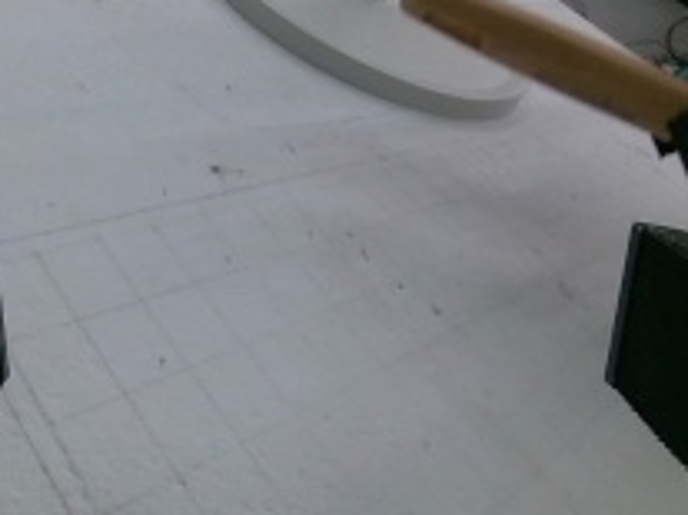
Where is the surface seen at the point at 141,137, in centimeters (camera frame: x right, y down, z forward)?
(-7.1, -4.2, 24.4)

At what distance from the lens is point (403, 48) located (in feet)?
1.259

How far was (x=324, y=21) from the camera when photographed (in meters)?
0.360

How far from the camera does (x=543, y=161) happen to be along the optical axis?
15.29 inches

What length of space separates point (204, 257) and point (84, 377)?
60 mm

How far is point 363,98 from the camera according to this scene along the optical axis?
13.65 inches

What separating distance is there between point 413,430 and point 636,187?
0.873 feet

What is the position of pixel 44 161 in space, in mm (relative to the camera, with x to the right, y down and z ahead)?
(-93, -30, 213)

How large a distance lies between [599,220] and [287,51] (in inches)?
6.72

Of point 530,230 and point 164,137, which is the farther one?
point 530,230

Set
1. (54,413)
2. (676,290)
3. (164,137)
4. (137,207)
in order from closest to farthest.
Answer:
(676,290), (54,413), (137,207), (164,137)

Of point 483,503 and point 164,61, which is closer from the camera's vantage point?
point 483,503

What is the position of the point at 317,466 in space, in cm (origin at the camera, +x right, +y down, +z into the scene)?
(-0.7, 5.2, 18.5)

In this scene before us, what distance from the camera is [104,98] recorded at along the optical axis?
9.86 inches

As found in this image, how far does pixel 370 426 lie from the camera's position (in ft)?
0.665

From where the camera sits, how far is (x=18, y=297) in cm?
17.4

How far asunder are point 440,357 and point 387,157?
108mm

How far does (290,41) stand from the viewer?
0.344m

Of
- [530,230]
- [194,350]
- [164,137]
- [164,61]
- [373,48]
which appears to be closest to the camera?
[194,350]

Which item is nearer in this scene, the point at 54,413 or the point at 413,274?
the point at 54,413

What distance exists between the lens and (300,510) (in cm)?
17.4

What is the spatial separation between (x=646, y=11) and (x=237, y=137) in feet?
12.952
